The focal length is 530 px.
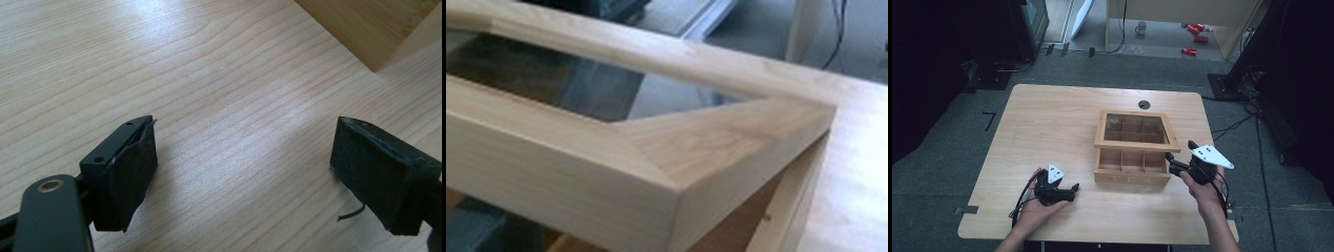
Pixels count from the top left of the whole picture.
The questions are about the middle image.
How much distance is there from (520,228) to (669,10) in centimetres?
221.4

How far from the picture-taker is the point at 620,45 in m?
0.506

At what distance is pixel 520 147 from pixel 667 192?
0.077 ft

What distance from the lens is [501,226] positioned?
2.97 inches

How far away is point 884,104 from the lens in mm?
433

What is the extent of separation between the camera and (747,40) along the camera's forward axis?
2085 millimetres

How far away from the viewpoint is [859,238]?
310 millimetres

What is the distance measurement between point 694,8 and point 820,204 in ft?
6.611

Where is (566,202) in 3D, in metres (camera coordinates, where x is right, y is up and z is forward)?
(-0.015, -0.011, 0.079)

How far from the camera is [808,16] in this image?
1.702m

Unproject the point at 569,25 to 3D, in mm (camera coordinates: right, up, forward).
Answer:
(-96, 98, 539)

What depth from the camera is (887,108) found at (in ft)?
1.405

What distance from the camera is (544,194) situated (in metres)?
0.080

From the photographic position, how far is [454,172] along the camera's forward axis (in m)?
0.086

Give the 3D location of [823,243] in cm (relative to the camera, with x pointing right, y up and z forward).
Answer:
(9.3, -7.0, 30.7)
